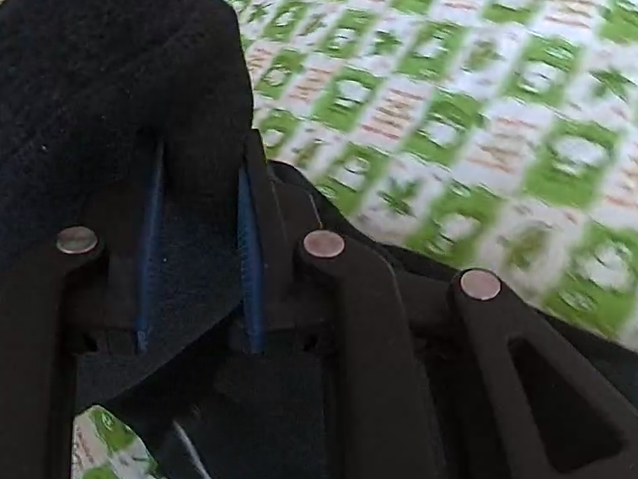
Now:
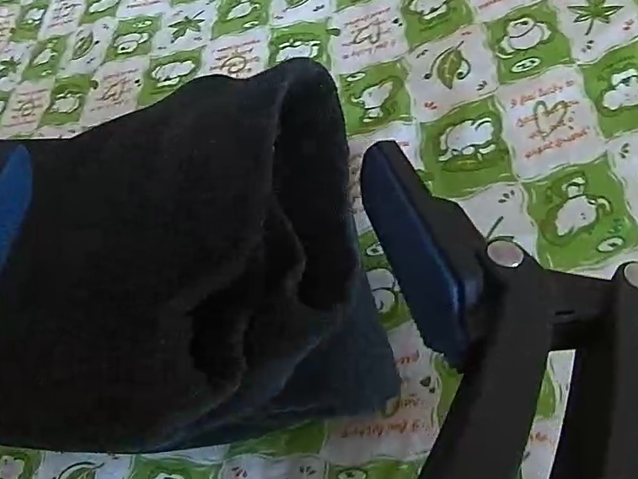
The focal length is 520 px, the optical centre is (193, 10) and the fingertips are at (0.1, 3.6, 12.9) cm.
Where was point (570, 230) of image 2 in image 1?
out of view
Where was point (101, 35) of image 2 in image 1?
[505, 49]
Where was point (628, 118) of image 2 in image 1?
out of view
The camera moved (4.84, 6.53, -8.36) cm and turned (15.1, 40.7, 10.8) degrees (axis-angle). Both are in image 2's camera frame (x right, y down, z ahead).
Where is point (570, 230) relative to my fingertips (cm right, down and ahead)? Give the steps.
In image 1: out of view, so can't triangulate
Estimated depth ≈ 13.6 cm
Right of the camera ≈ 13.4 cm
Down from the camera ≈ 7.8 cm
From the fingertips = (right, down, depth) − fingertips = (13.4, 7.8, 13.6) − (0.1, 3.6, 12.9) = (13.3, 4.2, 0.7) cm
Would the fingertips close on that exact spot? no
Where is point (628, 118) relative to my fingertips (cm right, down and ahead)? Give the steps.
In image 1: out of view, so can't triangulate
Estimated depth ≈ 15.1 cm
Right of the camera ≈ 17.5 cm
Down from the camera ≈ 4.4 cm
From the fingertips = (right, down, depth) − fingertips = (17.5, 4.4, 15.1) − (0.1, 3.6, 12.9) = (17.4, 0.8, 2.2) cm
Would the fingertips close on that exact spot? no
